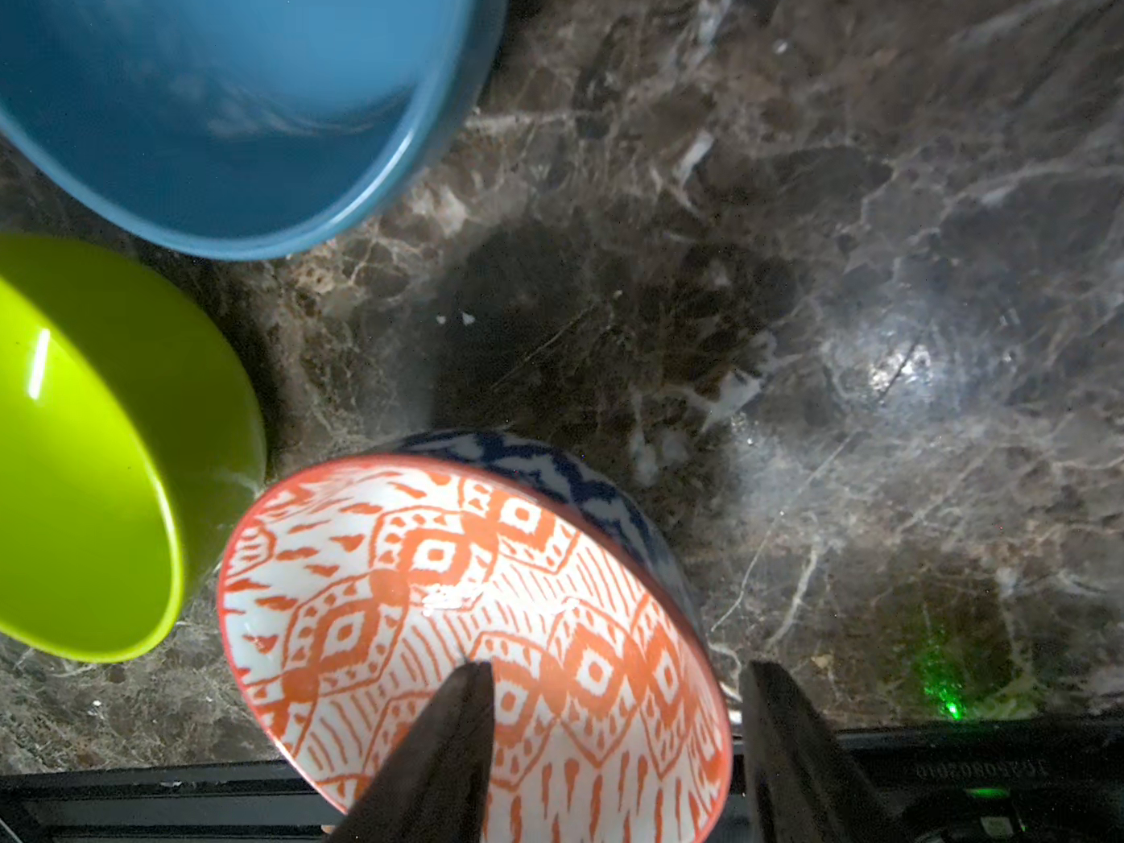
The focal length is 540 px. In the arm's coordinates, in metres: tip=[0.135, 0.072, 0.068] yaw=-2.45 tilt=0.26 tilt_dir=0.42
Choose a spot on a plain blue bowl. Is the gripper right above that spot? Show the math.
Plain blue bowl: at (224, 47)
Spot straight below the gripper: (671, 478)
Error right in the picture: about -0.108 m
Error up in the picture: about 0.100 m
Picture right, in the arm's axes = (cos(yaw), sin(yaw)) = (cos(-2.45), sin(-2.45)) = (-0.770, -0.638)
Picture up, in the arm's axes = (-sin(yaw), cos(yaw)) = (0.638, -0.770)
Move = error right * picture right + error up * picture up = -0.108 * (-0.770, -0.638) + 0.100 * (0.638, -0.770) = (0.147, -0.008) m
Target = tip + move = (0.135, 0.072) + (0.147, -0.008) = (0.282, 0.064) m
Distance to move = sqrt(0.147^2 + (-0.008)^2) = 0.147 m
Lined up (within 0.02 m)? 0.147 >= 0.02, so no
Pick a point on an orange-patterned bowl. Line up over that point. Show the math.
Orange-patterned bowl: at (444, 551)
Spot straight below the gripper: (671, 478)
Error right in the picture: about -0.064 m
Error up in the picture: about -0.025 m
Picture right, in the arm's axes = (cos(yaw), sin(yaw)) = (cos(-2.45), sin(-2.45)) = (-0.770, -0.638)
Picture up, in the arm's axes = (-sin(yaw), cos(yaw)) = (0.638, -0.770)
Move = error right * picture right + error up * picture up = -0.064 * (-0.770, -0.638) + (-0.025) * (0.638, -0.770) = (0.033, 0.060) m
Target = tip + move = (0.135, 0.072) + (0.033, 0.060) = (0.168, 0.132) m
Distance to move = sqrt(0.033^2 + 0.060^2) = 0.068 m
Lined up already (within 0.02 m)? 0.068 >= 0.02, so no
